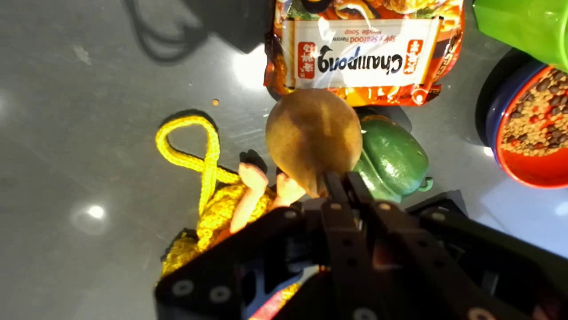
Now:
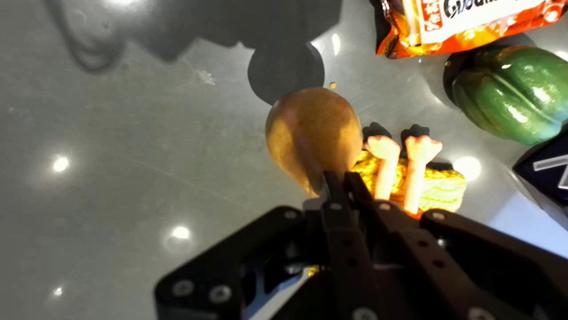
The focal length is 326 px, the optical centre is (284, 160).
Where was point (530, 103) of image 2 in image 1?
[376, 172]
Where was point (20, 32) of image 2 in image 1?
out of view
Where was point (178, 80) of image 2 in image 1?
[49, 48]
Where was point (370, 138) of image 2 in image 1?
[241, 164]
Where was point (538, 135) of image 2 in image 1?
hidden
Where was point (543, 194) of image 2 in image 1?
hidden
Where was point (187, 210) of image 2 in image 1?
[38, 187]
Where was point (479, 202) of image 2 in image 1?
hidden
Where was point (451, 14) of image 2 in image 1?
[323, 68]
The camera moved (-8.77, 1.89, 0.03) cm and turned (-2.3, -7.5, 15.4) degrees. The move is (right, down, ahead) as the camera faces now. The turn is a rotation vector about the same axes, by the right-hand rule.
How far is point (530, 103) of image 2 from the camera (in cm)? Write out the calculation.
Same point in image 1: (376, 172)
Lens distortion: small
Corrected for the turn = (376, 172) rotated by (2.3, 7.5, -15.4) degrees = (422, 127)
Parallax in x = 422 - 530 = -108 px
Pixels from centre = 422 - 284 = 138 px
Depth = (focal length · move right - pixels from centre · move ahead) / parallax = (326 · (-8.77) - 138 · 0.03) / (-108) = (-2859.02 - 4.14) / (-108) = -2863.16 / (-108) = 26.5 cm
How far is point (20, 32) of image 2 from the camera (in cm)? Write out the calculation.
Same point in image 1: out of view, so can't triangulate
Estimated depth ≈ 27.9 cm
